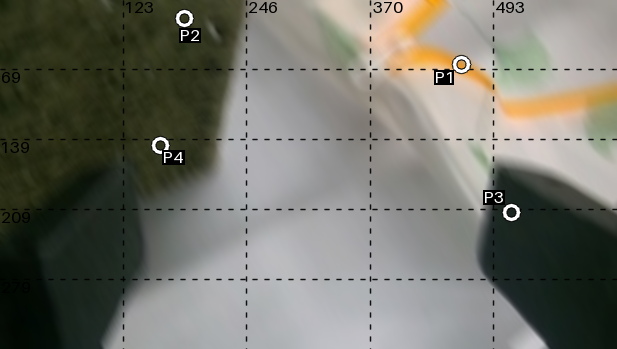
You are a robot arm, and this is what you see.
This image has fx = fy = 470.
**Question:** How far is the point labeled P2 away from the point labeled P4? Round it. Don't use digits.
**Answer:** Five centimetres

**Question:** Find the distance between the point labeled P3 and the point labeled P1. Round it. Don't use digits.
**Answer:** Fifteen centimetres

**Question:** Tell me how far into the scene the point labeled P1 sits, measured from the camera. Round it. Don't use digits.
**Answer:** Twenty-three centimetres

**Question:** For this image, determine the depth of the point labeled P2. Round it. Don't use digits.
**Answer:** Eleven centimetres

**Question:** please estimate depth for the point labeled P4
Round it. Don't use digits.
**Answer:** Fifteen centimetres

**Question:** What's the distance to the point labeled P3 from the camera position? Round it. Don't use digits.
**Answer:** Nine centimetres

